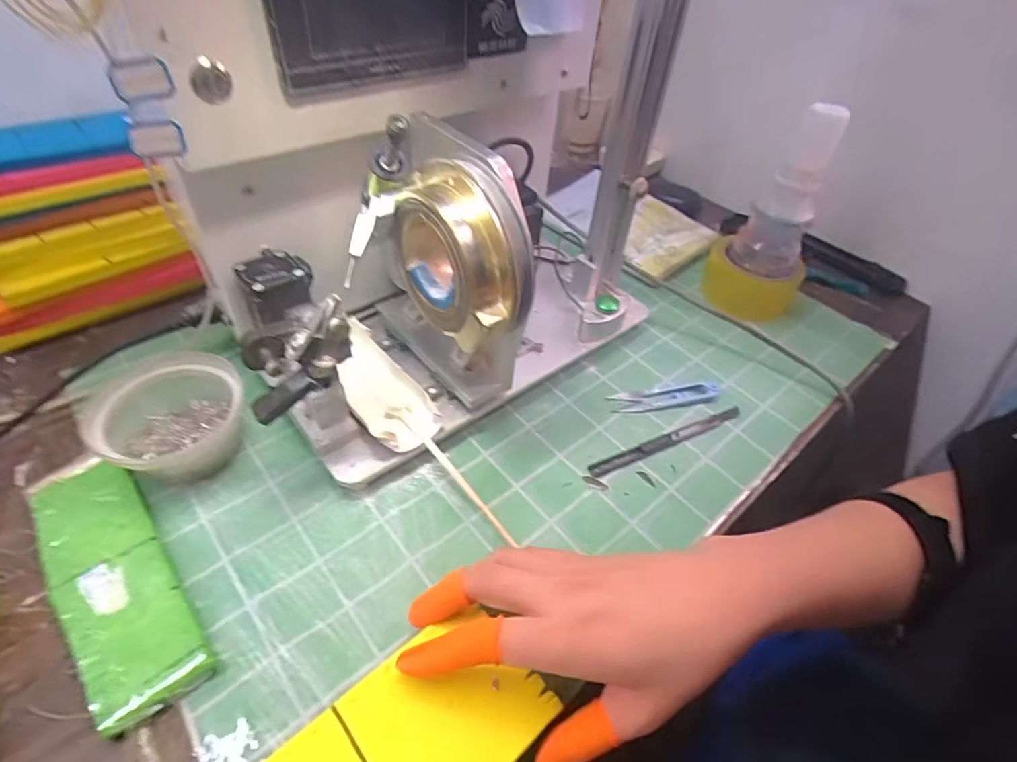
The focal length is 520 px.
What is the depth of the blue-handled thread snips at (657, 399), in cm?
47.3
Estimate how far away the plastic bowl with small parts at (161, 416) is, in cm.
38.7
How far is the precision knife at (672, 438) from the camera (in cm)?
44.4
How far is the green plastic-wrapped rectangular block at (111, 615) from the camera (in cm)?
32.4
